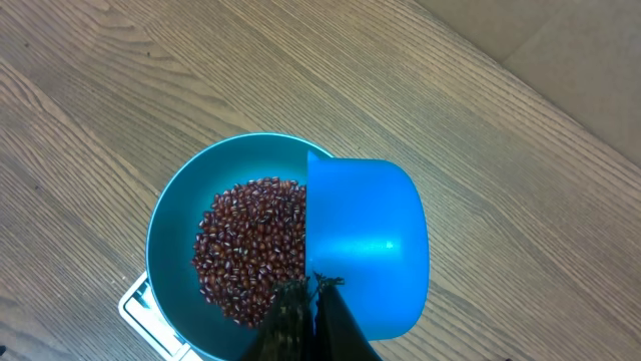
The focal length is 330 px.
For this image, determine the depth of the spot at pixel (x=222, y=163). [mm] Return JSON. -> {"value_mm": 272}
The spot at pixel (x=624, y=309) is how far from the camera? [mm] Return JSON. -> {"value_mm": 342}
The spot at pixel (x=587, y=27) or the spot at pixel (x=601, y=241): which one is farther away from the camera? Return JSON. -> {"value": "spot at pixel (x=601, y=241)"}
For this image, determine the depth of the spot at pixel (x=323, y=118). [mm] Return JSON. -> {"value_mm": 366}
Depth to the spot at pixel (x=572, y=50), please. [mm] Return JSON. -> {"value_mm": 331}
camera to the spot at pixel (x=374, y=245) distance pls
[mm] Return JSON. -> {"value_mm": 104}
